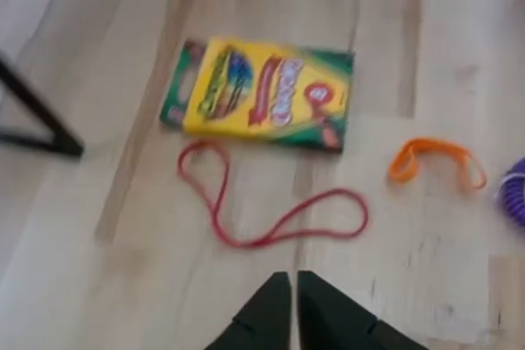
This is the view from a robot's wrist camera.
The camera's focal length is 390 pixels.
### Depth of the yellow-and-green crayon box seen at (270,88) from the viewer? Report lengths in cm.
24.1 cm

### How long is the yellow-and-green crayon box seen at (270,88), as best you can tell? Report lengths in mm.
114 mm

